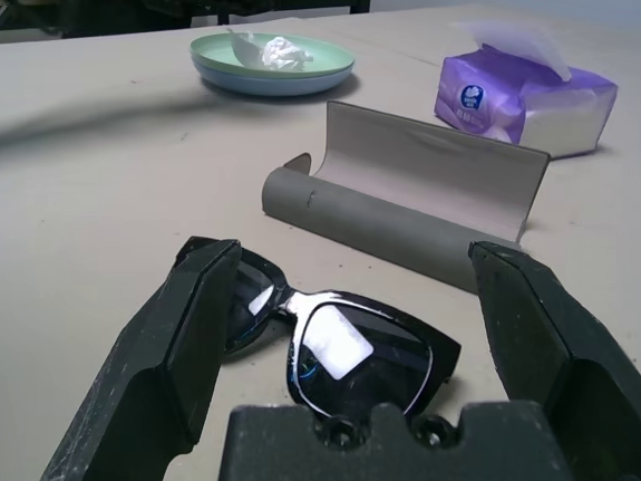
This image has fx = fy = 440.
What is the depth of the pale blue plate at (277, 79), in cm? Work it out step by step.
True size: about 15.0 cm
Opposite edges: (202, 76), (343, 82)
Size in the image = sqrt((343 - 202)^2 + (82 - 76)^2) = 141 px
Distance from the camera = focal length * true size / size in the image = 440 * 15.0 / 141 = 46.8 cm
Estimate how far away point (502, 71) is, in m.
0.373
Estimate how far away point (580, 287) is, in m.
0.238
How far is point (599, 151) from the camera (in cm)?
39.5
